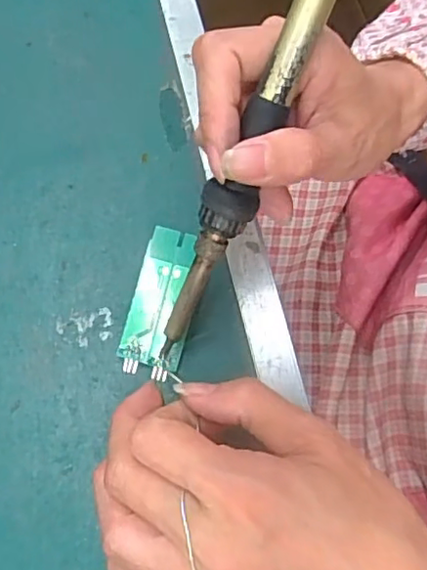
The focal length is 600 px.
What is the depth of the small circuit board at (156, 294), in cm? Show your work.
Endpoints: (172, 228), (150, 374)
Real size ≈ 6.8 cm
Size in the image = √((172 − 150)² + (374 − 228)²) = 148 px
Depth = focal length × real size / size in the image = 600 × 6.8 / 148 = 27.6 cm
